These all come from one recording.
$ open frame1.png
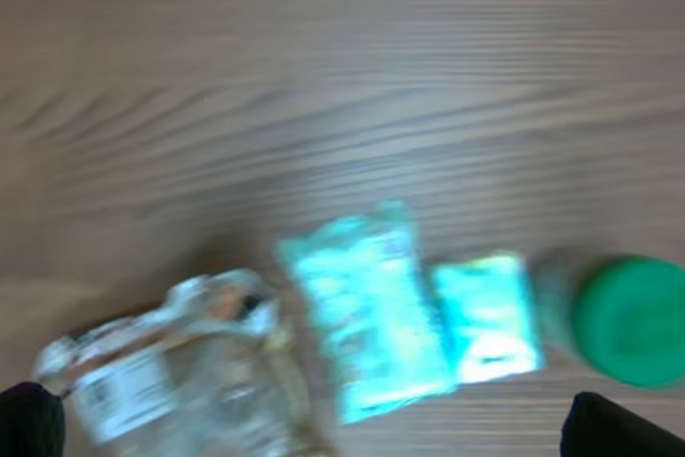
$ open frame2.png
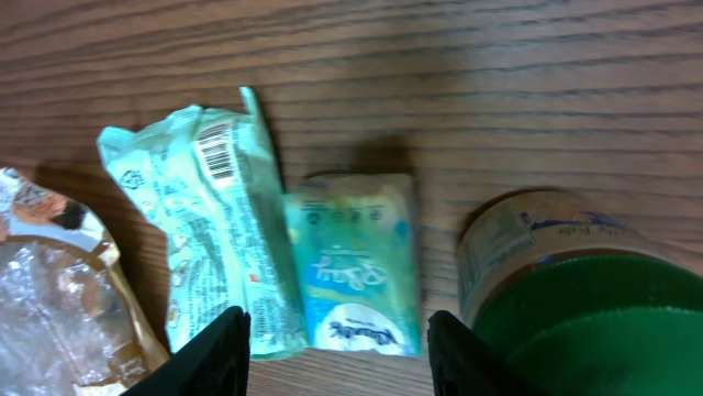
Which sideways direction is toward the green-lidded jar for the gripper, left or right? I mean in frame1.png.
right

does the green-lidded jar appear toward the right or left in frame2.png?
right

